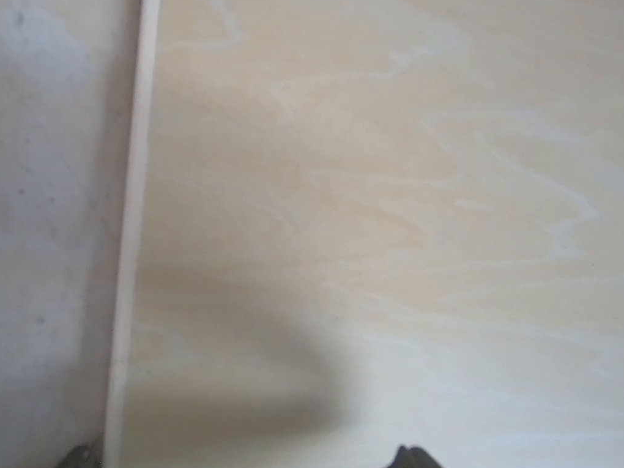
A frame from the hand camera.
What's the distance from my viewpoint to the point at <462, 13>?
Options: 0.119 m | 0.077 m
0.119 m
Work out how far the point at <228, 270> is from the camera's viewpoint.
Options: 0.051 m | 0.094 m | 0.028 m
0.094 m
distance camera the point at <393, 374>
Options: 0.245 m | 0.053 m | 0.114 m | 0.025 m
0.114 m
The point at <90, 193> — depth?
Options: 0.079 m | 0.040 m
0.079 m
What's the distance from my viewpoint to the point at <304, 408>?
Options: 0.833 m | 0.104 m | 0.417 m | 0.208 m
0.104 m
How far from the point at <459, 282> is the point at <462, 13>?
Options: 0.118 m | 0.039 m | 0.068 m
0.068 m
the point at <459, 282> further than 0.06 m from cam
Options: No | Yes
Yes
